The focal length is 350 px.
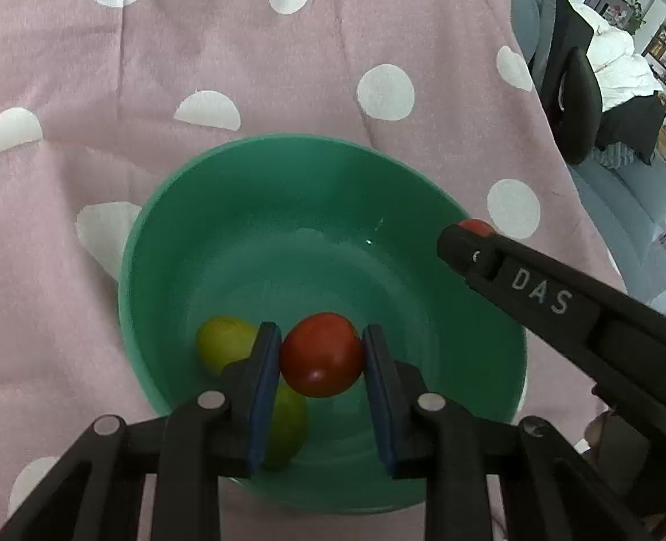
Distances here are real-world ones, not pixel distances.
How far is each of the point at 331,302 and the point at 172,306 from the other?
0.111m

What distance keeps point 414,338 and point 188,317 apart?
149 mm

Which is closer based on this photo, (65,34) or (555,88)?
(65,34)

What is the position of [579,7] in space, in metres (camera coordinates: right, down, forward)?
(0.947, -0.960, 0.788)

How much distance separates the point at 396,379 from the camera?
95 mm

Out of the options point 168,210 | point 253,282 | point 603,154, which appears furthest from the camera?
point 603,154

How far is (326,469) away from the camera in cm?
16.3

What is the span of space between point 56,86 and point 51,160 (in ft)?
0.329

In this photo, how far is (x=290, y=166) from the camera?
21.6cm

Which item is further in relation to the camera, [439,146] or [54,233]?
[439,146]

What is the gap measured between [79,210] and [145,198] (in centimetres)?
5.5

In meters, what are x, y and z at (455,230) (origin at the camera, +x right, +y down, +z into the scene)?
(0.059, -0.019, 0.161)

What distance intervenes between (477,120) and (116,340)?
0.402 m

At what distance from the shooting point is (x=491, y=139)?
357 mm

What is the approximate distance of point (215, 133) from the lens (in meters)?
0.280

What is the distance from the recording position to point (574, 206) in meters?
0.335

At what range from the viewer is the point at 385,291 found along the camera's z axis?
254mm

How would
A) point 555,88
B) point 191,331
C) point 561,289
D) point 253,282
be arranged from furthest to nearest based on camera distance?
point 555,88, point 253,282, point 191,331, point 561,289

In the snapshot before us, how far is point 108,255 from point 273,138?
12.5cm

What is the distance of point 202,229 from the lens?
19.5 centimetres

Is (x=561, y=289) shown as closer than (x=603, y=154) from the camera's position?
Yes

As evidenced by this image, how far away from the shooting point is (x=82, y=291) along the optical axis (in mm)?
156

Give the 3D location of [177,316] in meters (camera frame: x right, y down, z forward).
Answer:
(-0.083, 0.026, 0.174)
